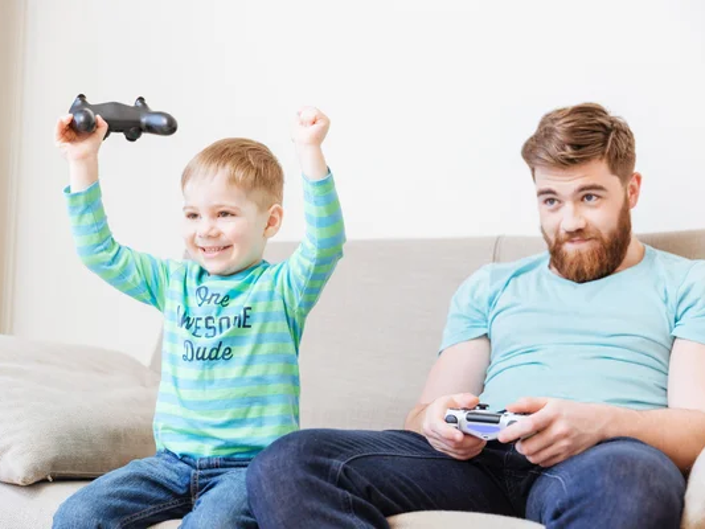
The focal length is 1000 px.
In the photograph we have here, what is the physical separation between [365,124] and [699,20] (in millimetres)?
887

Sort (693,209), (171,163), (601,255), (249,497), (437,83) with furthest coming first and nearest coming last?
(171,163), (437,83), (693,209), (601,255), (249,497)

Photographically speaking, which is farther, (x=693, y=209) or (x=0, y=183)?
(x=0, y=183)

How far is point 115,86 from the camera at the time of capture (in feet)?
10.9

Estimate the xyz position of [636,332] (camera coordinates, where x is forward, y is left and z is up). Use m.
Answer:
(1.65, -0.47, -0.11)

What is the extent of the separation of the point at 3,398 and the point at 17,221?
1925 millimetres

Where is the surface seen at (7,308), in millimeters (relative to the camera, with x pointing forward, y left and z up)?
(3611, 1246, -160)

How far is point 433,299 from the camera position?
2.07 metres

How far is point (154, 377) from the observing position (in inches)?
88.8

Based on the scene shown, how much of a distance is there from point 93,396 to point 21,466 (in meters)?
0.26

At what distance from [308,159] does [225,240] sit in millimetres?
216

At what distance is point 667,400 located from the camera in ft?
5.24

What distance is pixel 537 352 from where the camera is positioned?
171cm

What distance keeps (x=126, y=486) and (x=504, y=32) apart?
1.43 meters

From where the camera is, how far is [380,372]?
2.06m

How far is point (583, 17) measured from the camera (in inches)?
88.7

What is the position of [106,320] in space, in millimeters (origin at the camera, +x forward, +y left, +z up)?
(3347, 824, -188)

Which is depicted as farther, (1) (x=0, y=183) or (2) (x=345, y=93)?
(1) (x=0, y=183)

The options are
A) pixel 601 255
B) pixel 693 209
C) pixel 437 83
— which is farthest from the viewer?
pixel 437 83

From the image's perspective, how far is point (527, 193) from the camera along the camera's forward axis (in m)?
2.32

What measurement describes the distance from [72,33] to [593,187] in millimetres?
2288

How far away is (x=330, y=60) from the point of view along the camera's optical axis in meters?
2.72
